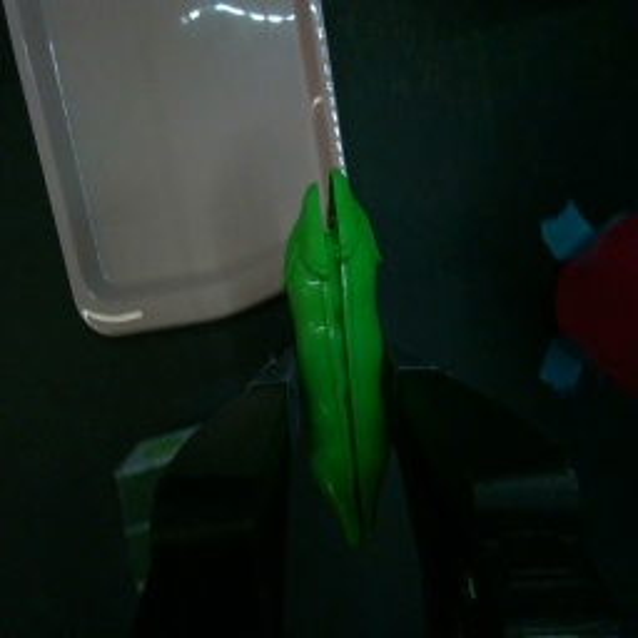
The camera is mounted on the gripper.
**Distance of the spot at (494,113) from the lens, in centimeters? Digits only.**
21.9

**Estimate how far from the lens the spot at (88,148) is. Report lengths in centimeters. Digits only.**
19.4

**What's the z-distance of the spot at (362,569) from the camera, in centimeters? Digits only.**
23.9

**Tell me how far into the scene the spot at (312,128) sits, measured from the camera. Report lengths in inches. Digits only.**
8.1

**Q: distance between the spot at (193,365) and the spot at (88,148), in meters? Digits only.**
0.098

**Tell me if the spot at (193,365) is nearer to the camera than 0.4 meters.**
Yes.

